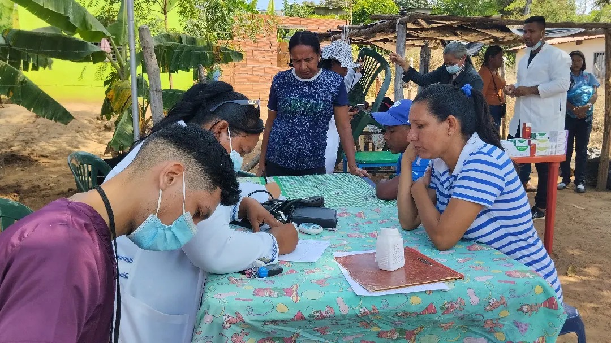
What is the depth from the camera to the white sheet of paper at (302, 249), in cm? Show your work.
Edge pixels: (278, 260), (329, 241)
Physical size parallel to the image plane ≈ 21.6 cm
Apparent size = √((329 − 278)² + (260 − 241)²) = 54 px
Focal length ≈ 490 px
Distance from the camera = focal length × physical size / apparent size = 490 × 21.6 / 54 = 196.0 cm
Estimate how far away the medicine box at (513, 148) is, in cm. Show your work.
Edge pixels: (502, 147), (530, 146)
Physical size parallel to the image plane ≈ 23.9 cm
Apparent size = √((530 − 502)² + (147 − 146)²) = 28 px
Distance from the camera = focal length × physical size / apparent size = 490 × 23.9 / 28 = 418.2 cm
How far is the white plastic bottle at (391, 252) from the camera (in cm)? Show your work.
Edge pixels: (388, 227), (390, 271)
Physical size parallel to the image plane ≈ 15.4 cm
Apparent size = √((390 − 388)² + (271 − 227)²) = 44 px
Distance from the camera = focal length × physical size / apparent size = 490 × 15.4 / 44 = 171.5 cm
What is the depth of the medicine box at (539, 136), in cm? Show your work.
Edge pixels: (530, 136), (549, 135)
Physical size parallel to the image plane ≈ 16.5 cm
Apparent size = √((549 − 530)² + (136 − 135)²) = 19 px
Distance from the camera = focal length × physical size / apparent size = 490 × 16.5 / 19 = 425.5 cm
